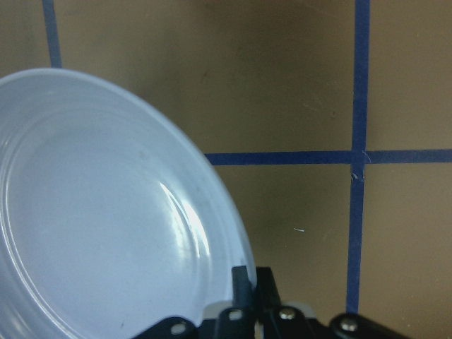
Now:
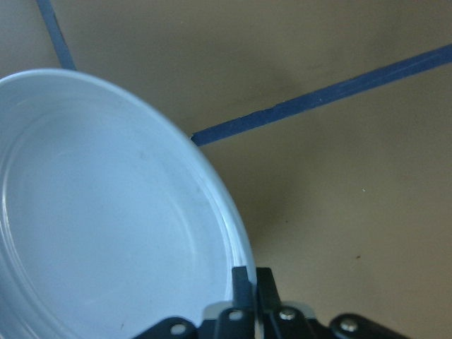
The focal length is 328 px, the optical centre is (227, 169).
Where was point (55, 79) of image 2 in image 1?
moved
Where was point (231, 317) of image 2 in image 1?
on the gripper
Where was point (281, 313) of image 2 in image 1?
on the gripper
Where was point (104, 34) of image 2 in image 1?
out of view
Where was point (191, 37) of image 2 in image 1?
out of view
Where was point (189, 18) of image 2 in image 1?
out of view
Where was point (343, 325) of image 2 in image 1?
on the gripper
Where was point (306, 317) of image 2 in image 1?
on the gripper
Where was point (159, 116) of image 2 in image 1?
moved
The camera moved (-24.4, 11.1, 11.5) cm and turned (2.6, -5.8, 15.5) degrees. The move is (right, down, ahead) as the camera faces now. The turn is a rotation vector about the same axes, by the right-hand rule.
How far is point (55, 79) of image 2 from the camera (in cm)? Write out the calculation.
In image 1: it moved, so can't triangulate
Depth: about 16.2 cm
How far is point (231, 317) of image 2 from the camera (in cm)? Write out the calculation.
In image 1: it moves with the camera, so can't triangulate
Depth: about 11.1 cm
